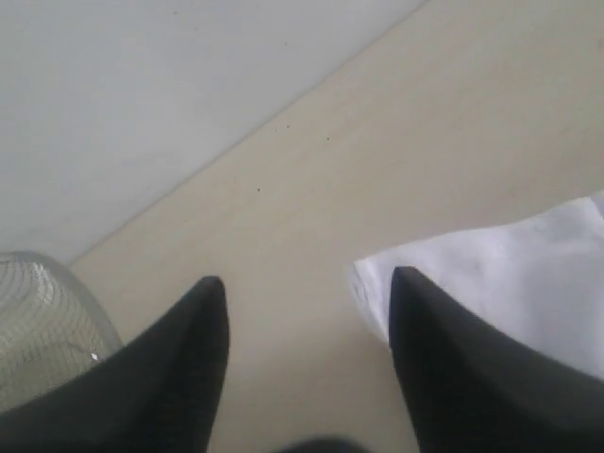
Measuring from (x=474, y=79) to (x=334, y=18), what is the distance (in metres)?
0.103

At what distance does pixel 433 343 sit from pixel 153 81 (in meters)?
0.268

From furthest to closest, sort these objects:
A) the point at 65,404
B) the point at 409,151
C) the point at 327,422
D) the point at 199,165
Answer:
the point at 199,165
the point at 409,151
the point at 327,422
the point at 65,404

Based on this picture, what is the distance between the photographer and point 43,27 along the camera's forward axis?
254mm

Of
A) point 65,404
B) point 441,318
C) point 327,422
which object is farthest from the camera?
point 327,422

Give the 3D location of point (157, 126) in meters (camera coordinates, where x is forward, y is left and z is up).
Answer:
(0.331, 0.101, 0.056)

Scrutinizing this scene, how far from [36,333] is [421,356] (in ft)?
1.138

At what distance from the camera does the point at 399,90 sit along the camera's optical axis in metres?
0.321

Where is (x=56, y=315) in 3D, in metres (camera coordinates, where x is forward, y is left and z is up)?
(0.353, 0.183, -0.083)

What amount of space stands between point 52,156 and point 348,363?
0.234 m

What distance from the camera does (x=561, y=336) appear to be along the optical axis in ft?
0.693

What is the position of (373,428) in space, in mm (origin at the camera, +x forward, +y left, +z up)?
(227, -35, -108)

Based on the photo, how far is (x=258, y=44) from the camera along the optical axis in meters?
0.314

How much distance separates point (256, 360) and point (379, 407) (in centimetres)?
7.5

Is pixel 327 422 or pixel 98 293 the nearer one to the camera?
pixel 327 422

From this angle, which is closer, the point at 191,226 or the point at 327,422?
the point at 327,422

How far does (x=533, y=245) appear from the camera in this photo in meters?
0.237

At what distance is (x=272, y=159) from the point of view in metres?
0.335

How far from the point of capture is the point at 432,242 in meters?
0.260

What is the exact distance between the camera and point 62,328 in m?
0.345

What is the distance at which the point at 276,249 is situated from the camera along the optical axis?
0.975ft

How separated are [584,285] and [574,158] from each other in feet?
0.240
